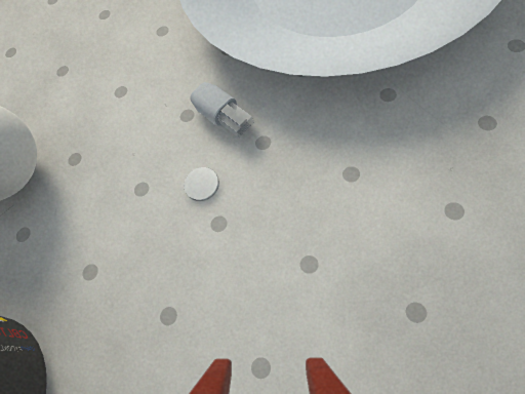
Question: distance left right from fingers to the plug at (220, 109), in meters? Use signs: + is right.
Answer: -0.024

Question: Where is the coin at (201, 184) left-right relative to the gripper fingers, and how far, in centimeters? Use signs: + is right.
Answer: -3.4

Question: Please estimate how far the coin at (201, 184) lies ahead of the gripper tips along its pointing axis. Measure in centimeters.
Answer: 9.5

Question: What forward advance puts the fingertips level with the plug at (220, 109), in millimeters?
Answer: 102

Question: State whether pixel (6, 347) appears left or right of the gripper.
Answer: left

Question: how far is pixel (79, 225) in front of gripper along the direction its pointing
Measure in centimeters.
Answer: 10.0

